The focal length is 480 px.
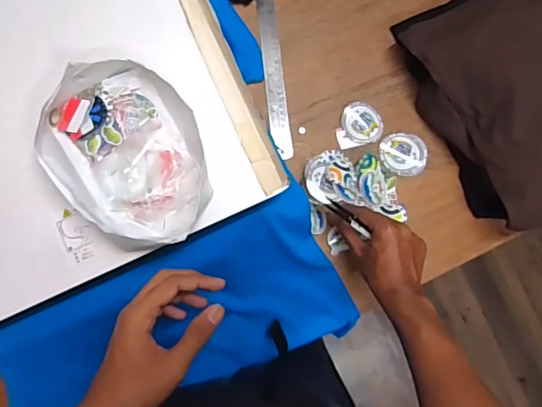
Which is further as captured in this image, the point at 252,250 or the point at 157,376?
the point at 252,250

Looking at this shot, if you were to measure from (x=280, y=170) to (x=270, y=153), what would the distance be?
0.023m

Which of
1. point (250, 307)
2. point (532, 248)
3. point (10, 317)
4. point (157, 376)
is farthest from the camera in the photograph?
point (532, 248)

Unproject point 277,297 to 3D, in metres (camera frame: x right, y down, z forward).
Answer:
(0.006, 0.133, 0.696)

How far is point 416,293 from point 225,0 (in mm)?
488

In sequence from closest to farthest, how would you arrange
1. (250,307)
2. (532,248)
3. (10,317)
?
(10,317) → (250,307) → (532,248)

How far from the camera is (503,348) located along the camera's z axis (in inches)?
61.09

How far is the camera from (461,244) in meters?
0.726

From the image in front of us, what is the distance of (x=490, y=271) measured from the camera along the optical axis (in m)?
1.561

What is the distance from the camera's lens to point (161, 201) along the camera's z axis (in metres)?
0.515

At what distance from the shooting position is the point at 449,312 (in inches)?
61.22

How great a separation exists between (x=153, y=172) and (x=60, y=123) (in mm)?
116

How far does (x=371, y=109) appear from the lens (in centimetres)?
72.0

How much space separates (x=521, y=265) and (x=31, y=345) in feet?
4.800

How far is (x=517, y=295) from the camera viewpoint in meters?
1.565

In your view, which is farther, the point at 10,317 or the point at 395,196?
the point at 395,196

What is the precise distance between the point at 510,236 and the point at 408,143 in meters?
0.202

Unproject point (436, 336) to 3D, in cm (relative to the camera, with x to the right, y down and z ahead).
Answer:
(17.1, 13.8, 52.7)

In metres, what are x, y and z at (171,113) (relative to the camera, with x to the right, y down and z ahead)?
(-0.113, -0.102, 0.522)

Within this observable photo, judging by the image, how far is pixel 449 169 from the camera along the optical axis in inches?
28.98

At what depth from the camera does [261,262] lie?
662 mm

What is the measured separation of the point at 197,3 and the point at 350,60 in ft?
0.922

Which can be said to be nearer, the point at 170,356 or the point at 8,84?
the point at 170,356
